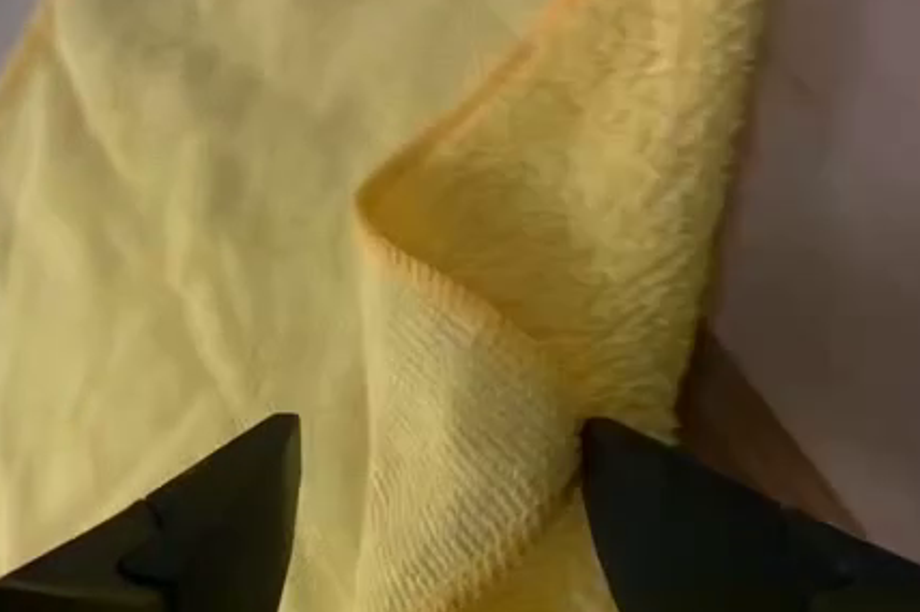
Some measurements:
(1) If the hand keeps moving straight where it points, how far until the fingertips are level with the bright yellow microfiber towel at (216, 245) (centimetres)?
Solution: 7.1
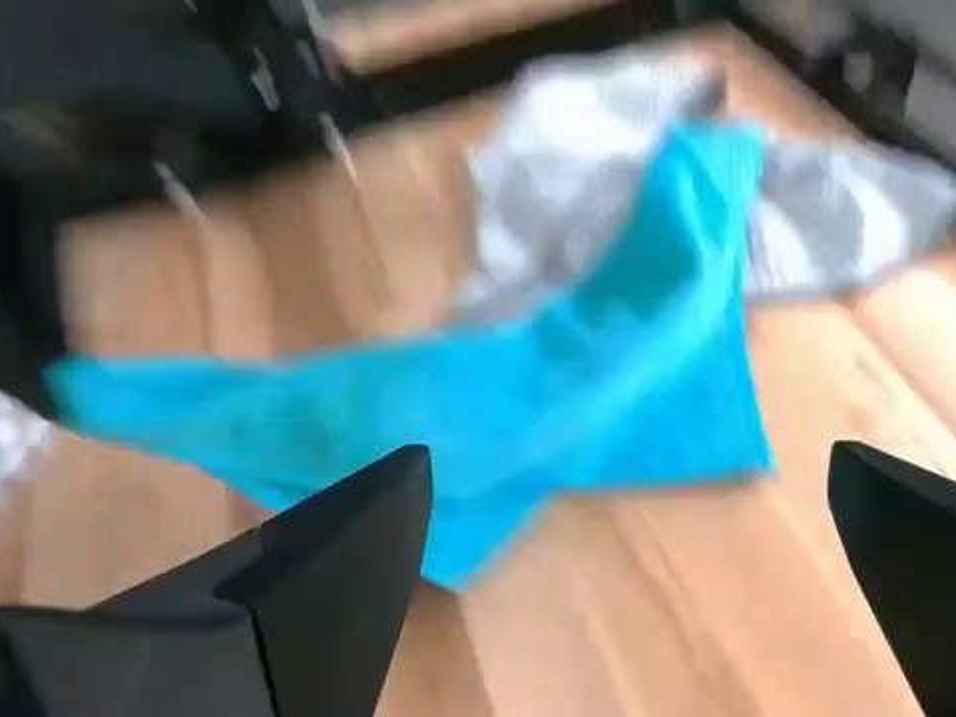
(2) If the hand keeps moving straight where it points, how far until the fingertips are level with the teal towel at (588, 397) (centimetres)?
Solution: 17.4
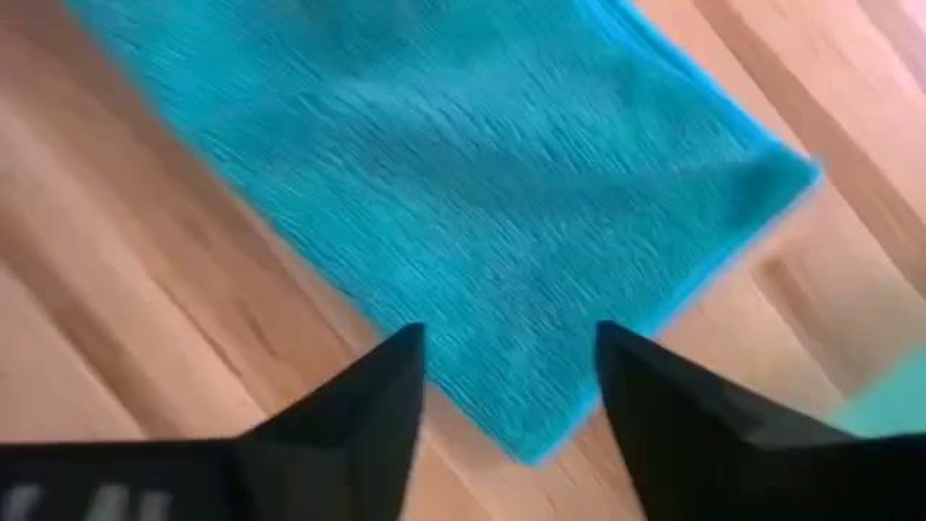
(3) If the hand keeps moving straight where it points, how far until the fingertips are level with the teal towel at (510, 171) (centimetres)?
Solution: 7.7
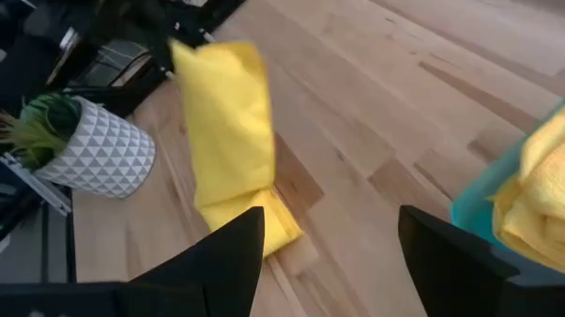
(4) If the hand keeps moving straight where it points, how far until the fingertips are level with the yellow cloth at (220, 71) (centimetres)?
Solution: 16.9
